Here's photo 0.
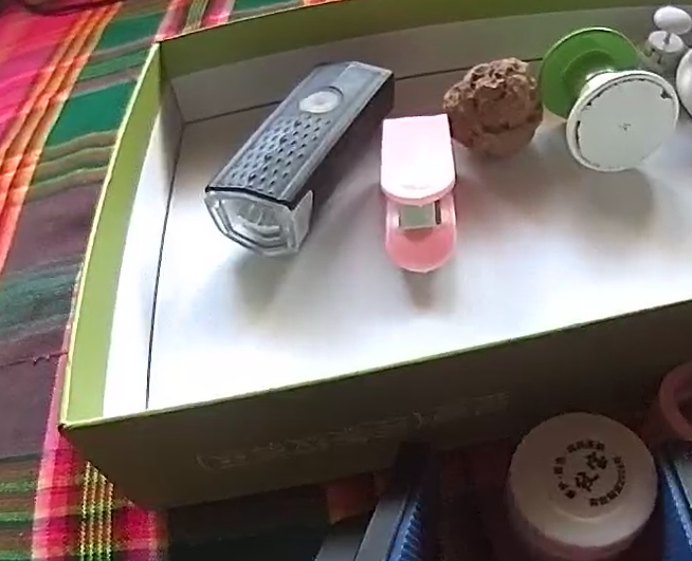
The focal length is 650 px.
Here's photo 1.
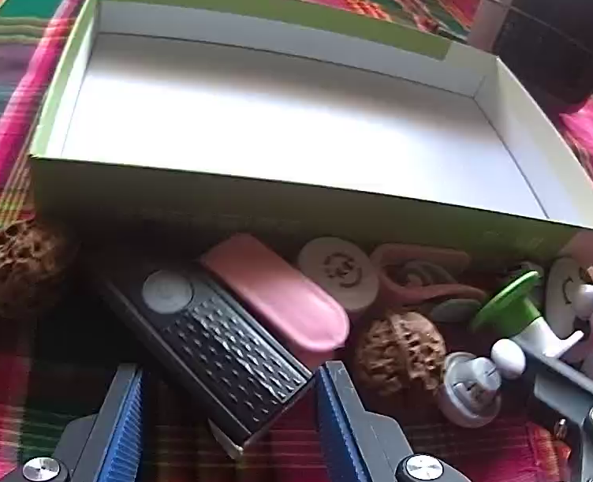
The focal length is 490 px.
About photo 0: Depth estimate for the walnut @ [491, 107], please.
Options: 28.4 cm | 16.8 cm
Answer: 16.8 cm
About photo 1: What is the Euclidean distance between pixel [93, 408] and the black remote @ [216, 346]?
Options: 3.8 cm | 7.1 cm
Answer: 3.8 cm
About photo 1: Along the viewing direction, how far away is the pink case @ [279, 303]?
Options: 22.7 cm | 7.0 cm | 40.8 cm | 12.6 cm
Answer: 12.6 cm
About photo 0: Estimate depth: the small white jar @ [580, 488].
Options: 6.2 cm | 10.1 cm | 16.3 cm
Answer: 10.1 cm
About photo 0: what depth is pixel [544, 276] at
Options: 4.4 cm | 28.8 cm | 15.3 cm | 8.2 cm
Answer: 15.3 cm
